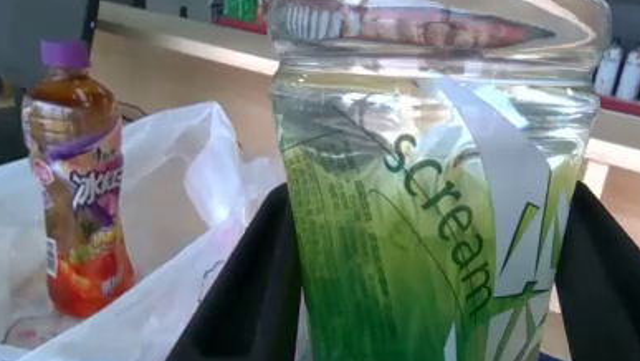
From the viewpoint of this photo, point (255, 288) is 95 millimetres away.
The difference in camera distance, point (101, 47) minus point (90, 7), is 337 millimetres.
In the depth comparison of point (2, 40) and point (105, 128), the closer one is point (105, 128).
Looking through the camera, point (48, 313) is about 472 millimetres away.
Point (176, 221) sits 534 millimetres from the camera.
